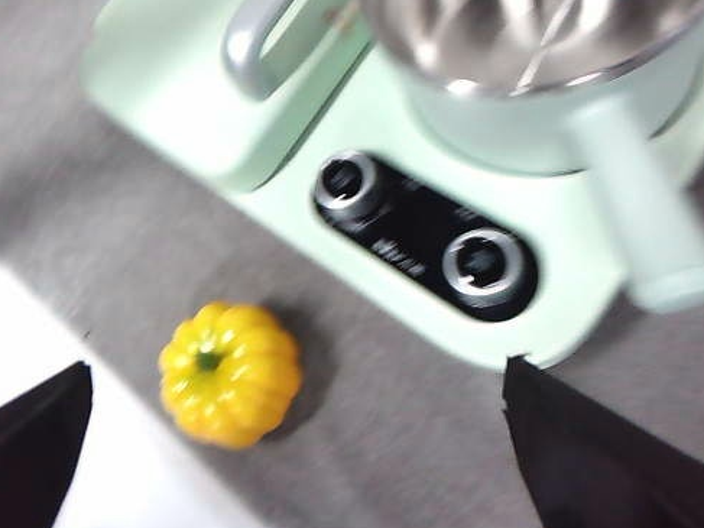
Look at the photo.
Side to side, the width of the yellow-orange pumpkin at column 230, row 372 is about 81 mm.
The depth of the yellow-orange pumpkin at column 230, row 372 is 357 mm.
